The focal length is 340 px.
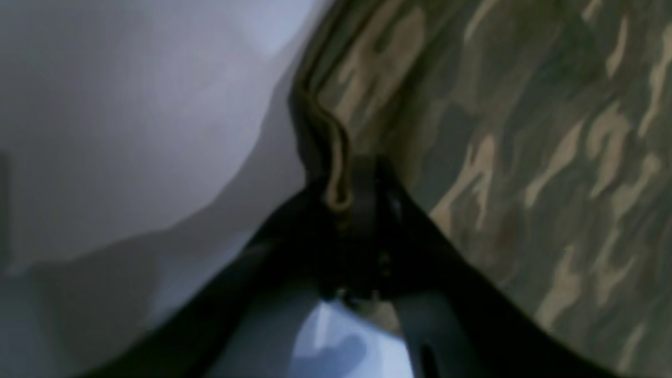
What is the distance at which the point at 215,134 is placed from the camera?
100 mm

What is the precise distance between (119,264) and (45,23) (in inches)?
2.51

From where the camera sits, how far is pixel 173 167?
0.313 ft

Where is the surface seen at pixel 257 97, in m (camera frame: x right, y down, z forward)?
(-0.024, -0.028, 0.105)

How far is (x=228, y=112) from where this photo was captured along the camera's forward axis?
4.01 inches

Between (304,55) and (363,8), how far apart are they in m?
0.027

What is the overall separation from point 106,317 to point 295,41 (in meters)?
0.095

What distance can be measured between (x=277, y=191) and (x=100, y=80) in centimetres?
5.4

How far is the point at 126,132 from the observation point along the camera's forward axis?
0.304ft

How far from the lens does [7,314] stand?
3.27 inches

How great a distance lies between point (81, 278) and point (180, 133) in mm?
44

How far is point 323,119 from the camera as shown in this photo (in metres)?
0.105

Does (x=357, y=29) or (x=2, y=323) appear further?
(x=357, y=29)

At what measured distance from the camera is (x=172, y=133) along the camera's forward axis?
3.78 inches

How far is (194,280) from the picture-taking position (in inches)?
3.77

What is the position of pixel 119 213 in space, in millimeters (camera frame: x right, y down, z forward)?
(-56, 6, 91)

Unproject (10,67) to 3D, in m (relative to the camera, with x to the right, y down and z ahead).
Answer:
(-0.079, -0.030, 0.086)

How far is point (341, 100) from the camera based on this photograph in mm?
111
